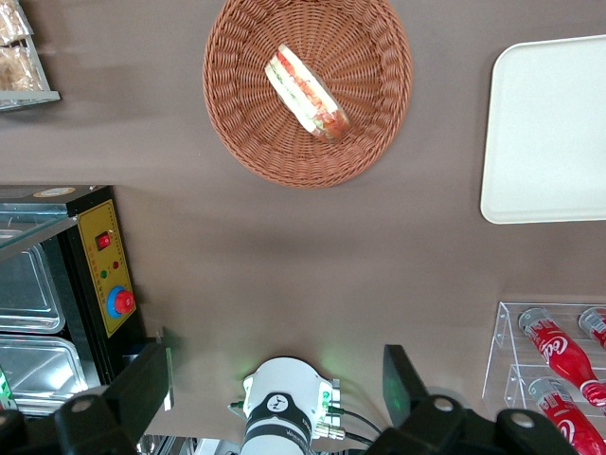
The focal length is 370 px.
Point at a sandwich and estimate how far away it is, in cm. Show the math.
Location: (305, 91)
Opposite edges: (289, 108), (321, 82)
Apparent size = √((321 - 289)² + (108 - 82)²) = 41 px
Actual size ≈ 5.4 cm
Distance from the camera = focal length × actual size / apparent size = 370 × 5.4 / 41 = 48.7 cm
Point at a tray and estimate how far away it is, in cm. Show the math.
Location: (549, 132)
Opposite edges: (543, 41), (543, 222)
Apparent size = 222 - 41 = 181 px
Actual size ≈ 26.9 cm
Distance from the camera = focal length × actual size / apparent size = 370 × 26.9 / 181 = 55.0 cm
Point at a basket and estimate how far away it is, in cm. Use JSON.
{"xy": [256, 142], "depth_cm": 58.1}
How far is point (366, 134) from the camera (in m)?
0.557
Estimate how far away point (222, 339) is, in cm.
75.7
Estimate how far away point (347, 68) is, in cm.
53.4
